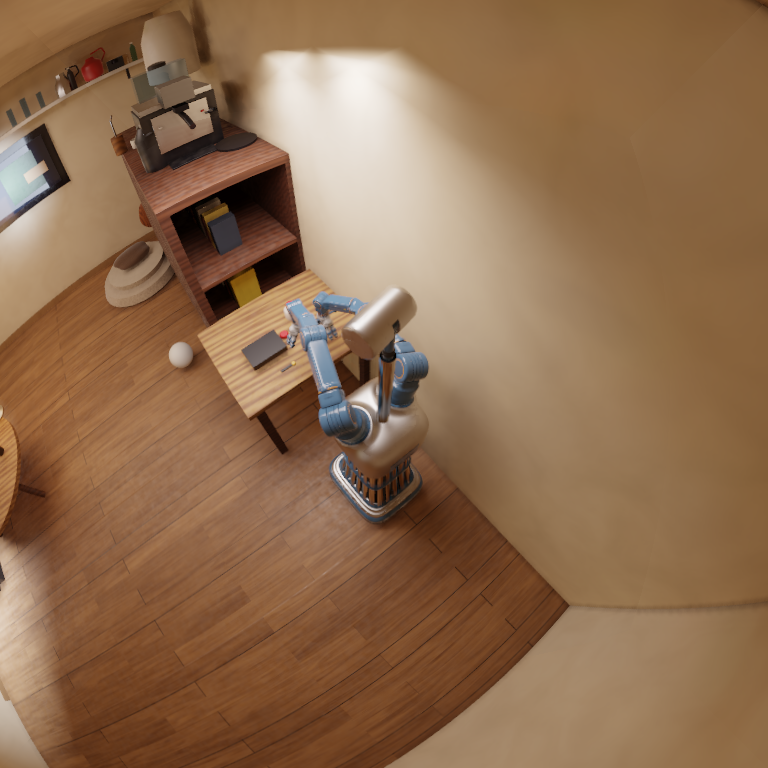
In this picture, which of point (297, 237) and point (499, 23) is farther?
point (297, 237)

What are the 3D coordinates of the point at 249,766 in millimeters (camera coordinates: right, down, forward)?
(-904, 2572, 1341)

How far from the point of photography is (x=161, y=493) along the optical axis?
2286mm

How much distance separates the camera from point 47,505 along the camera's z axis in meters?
2.092

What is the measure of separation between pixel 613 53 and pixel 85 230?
15.857ft

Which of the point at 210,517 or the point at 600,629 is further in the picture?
the point at 210,517

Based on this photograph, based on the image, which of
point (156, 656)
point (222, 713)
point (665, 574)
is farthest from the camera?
point (156, 656)

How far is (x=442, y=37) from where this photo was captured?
631 millimetres

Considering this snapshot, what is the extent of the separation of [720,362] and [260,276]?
2.763m

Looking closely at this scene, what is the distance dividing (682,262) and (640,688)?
1552 millimetres

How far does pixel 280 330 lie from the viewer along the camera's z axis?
6.705 ft

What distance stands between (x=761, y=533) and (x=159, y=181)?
2.969 metres

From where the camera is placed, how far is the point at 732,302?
1.642 feet

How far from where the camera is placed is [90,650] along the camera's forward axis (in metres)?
1.583

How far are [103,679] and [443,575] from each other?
9.038 feet

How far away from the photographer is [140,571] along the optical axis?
1.980m

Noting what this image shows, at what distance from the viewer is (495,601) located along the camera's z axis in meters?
2.041

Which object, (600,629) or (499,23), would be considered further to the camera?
(600,629)

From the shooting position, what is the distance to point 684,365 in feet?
2.241

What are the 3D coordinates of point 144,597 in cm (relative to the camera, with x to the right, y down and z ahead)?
(-171.1, 152.5, 189.0)

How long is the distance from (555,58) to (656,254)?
484 mm

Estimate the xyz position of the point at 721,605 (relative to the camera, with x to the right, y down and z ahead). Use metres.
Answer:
(1.357, 0.891, 0.809)

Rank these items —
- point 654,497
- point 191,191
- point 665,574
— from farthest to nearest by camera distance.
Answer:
point 191,191
point 665,574
point 654,497
